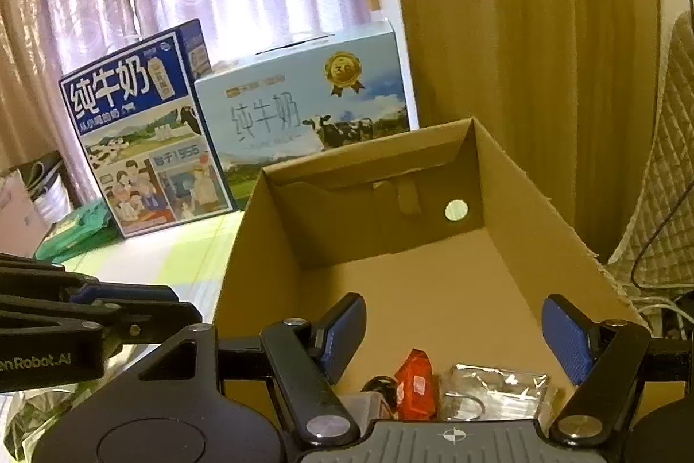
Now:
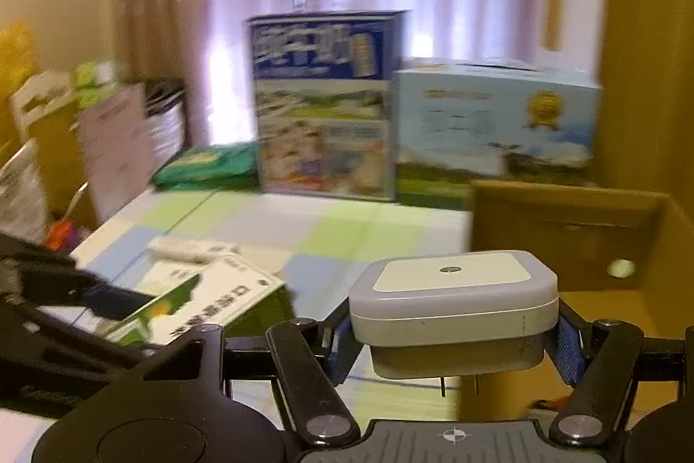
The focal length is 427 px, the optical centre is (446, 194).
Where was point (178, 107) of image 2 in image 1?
[58, 180]
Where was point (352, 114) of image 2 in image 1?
[170, 137]
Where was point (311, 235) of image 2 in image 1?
[165, 267]
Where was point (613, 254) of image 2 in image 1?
[444, 197]
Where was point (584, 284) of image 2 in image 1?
[421, 237]
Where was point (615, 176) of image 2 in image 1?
[458, 115]
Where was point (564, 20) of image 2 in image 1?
out of view
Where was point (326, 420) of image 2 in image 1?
on the gripper
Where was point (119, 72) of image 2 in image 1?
out of view
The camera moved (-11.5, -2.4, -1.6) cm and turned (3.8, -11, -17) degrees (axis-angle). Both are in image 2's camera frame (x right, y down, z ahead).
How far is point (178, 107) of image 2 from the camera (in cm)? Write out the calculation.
In image 1: (58, 180)
Lens distortion: too large to triangulate
Depth by eye ~ 135.4 cm
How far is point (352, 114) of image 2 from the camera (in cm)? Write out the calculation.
In image 1: (170, 137)
Lens distortion: too large to triangulate
Depth by eye ~ 57.2 cm
